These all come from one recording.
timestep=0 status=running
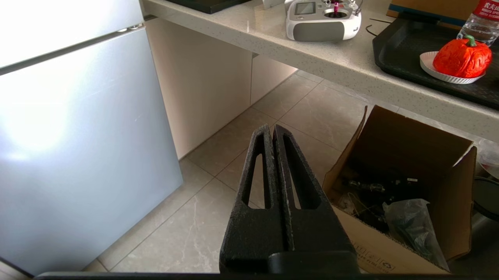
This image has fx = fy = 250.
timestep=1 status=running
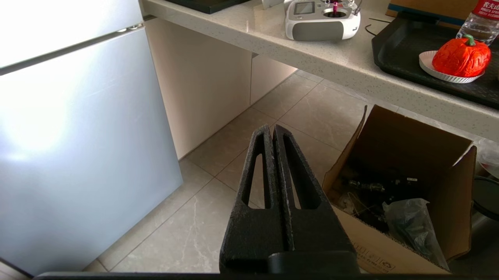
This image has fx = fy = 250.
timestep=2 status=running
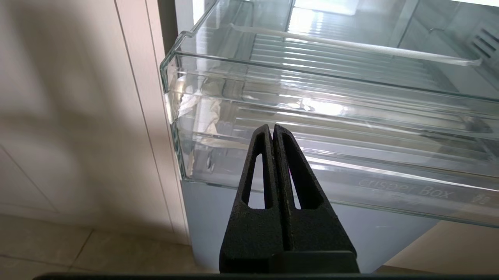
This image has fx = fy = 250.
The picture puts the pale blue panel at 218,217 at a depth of 68.6 cm.
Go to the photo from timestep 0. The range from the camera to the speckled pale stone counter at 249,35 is 56.7 cm.
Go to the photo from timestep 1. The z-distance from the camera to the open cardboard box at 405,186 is 112.4 cm.
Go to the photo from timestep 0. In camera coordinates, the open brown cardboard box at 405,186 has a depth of 112.3 cm.
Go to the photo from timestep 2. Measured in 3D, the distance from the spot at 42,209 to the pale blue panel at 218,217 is 78.6 cm.
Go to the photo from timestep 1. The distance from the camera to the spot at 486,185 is 91.4 cm.
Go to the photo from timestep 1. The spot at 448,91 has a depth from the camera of 41.6 cm.
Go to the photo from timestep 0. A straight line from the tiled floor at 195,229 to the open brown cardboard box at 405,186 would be 95.9 cm long.
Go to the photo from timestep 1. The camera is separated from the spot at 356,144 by 123.7 cm.
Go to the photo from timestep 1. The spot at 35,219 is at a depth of 71.8 cm.
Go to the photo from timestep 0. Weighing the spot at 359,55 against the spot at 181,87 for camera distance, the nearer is the spot at 359,55.
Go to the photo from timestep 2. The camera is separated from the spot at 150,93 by 52.3 cm.
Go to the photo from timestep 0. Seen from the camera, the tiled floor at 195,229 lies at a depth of 110.2 cm.
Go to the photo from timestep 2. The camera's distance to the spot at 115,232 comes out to 105.8 cm.
